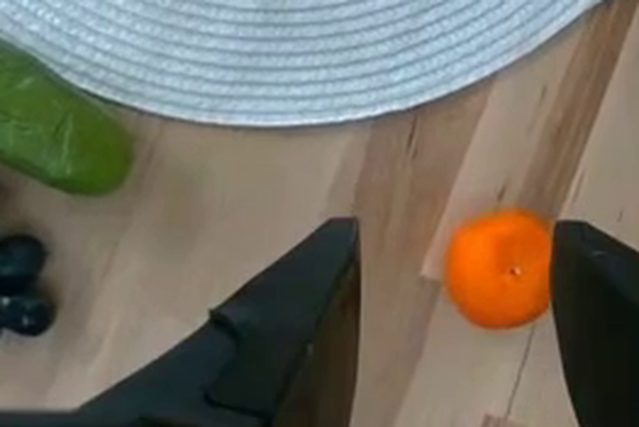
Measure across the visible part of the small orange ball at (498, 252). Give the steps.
Physical size ≈ 4.2 cm
Endpoints: (495, 328), (501, 209)
Apparent size = √((501 - 495)² + (328 - 209)²) = 119 px
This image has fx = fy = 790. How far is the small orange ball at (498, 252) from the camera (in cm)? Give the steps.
Distance = focal length × physical size / apparent size = 790 × 4.2 / 119 = 27.9 cm
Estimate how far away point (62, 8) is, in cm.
29.3
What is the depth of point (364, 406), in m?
0.296
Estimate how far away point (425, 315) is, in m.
0.301
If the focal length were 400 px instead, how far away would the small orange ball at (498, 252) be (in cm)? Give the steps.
Distance = focal length × physical size / apparent size = 400 × 4.2 / 119 = 14.1 cm
